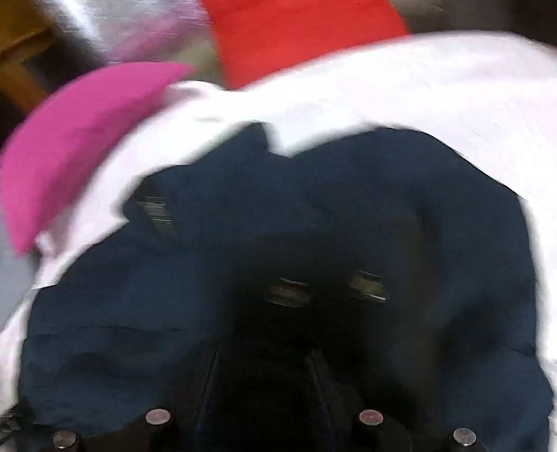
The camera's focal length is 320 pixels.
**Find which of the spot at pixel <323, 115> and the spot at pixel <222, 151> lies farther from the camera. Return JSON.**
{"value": "spot at pixel <323, 115>"}

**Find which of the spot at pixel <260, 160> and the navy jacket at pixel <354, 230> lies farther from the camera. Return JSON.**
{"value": "spot at pixel <260, 160>"}

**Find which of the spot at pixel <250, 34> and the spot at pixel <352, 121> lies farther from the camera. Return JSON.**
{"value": "spot at pixel <250, 34>"}

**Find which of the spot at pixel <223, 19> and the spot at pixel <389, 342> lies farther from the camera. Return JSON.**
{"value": "spot at pixel <223, 19>"}

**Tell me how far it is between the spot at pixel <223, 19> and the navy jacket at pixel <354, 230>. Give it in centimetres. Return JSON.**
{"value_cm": 62.9}

